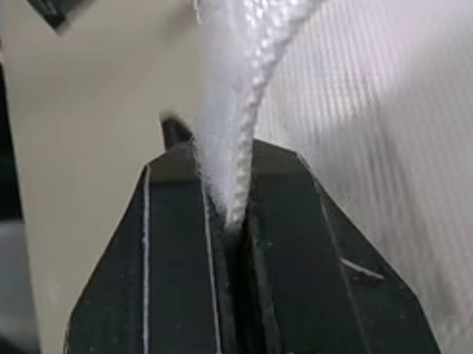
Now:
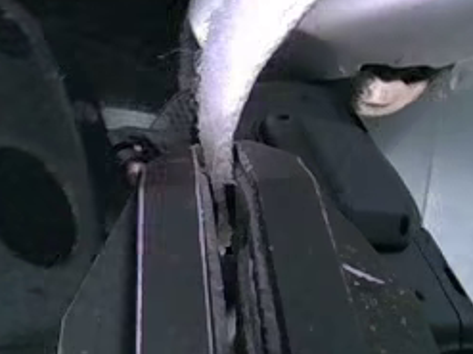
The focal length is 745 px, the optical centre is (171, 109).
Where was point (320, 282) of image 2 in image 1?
on the gripper
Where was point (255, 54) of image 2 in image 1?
moved
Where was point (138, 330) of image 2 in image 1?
on the gripper
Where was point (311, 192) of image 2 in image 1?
on the gripper
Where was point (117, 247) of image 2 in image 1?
on the gripper
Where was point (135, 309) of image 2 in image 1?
on the gripper
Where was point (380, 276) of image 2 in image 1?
on the gripper
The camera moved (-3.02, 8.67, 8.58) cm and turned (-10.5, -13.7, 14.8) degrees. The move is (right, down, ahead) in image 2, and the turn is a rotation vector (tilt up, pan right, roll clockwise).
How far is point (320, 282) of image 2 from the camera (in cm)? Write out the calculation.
Same point in image 1: it moves with the camera, so can't triangulate
Estimated depth: about 7.0 cm
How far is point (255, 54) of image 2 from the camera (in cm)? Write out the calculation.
Same point in image 1: it moved, so can't triangulate
Estimated depth: about 8.2 cm
